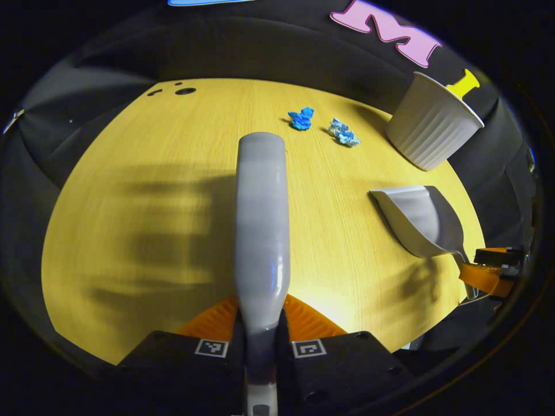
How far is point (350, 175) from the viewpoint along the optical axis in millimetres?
278

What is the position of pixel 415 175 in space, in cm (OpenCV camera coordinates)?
(32.5, -8.6, 33.9)

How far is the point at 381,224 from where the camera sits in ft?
0.80

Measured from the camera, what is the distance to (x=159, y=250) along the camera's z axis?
0.15m

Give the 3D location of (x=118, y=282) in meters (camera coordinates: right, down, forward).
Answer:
(-0.159, 0.086, 0.120)

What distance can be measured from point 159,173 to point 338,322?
0.970 feet

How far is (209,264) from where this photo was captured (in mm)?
160

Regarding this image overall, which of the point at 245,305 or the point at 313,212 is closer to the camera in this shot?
the point at 245,305

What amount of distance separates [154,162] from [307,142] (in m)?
0.24

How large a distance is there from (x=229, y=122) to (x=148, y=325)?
13.48 inches

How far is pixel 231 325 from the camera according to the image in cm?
8.4

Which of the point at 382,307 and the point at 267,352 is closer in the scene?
the point at 267,352

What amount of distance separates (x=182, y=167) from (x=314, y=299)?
0.24 meters

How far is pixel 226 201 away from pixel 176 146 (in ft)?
0.43

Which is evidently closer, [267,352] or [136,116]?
[267,352]

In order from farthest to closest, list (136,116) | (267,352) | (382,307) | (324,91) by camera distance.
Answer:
(324,91) > (136,116) > (382,307) > (267,352)

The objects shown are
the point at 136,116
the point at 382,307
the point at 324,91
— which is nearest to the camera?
the point at 382,307

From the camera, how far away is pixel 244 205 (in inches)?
4.21

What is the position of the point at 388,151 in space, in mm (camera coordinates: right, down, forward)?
(266, -153, 362)

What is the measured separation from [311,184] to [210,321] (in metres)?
0.21

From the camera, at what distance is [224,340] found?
67 millimetres

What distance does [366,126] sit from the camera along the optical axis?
0.40 m

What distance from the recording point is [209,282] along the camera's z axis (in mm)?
151
